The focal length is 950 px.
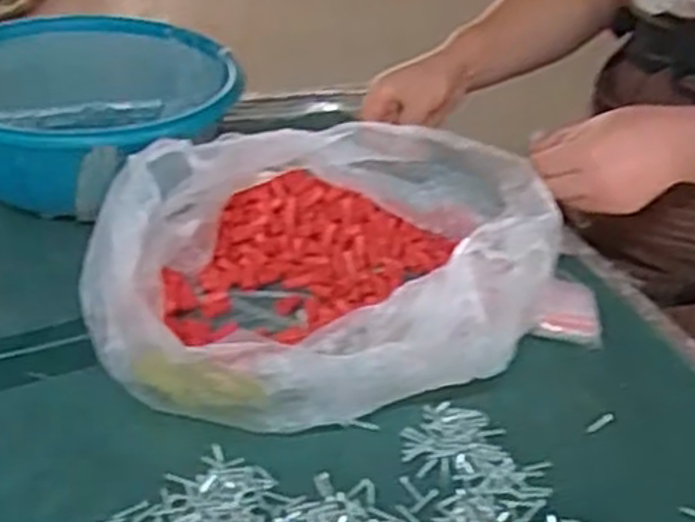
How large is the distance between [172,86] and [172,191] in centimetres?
31.4

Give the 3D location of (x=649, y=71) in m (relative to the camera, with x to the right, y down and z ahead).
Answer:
(0.286, -0.180, 0.902)

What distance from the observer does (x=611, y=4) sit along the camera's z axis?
1.007 meters

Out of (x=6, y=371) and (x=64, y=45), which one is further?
(x=64, y=45)

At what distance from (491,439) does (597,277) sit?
0.845 feet

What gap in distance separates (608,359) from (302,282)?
0.811 ft

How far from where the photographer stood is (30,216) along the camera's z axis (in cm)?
86.4

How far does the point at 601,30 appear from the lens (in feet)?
3.389

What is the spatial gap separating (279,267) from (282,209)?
78 mm

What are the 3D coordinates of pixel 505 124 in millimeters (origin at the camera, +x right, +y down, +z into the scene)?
(179, -154, 1073)

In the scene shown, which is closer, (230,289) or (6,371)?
(6,371)

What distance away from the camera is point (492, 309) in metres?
0.701

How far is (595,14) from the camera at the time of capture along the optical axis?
3.341 feet

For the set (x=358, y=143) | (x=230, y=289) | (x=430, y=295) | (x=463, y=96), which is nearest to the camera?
(x=430, y=295)

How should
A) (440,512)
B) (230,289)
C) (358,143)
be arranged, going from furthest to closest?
(358,143)
(230,289)
(440,512)

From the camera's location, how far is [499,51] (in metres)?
1.028

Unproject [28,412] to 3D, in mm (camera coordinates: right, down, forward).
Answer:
(-217, 103, 648)

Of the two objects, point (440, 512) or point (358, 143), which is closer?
point (440, 512)

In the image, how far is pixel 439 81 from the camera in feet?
3.103

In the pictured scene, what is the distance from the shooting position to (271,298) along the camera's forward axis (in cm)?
77.0

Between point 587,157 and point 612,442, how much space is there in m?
0.243

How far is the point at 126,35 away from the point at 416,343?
56.8 cm

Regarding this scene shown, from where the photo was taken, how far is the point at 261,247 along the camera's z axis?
2.665ft
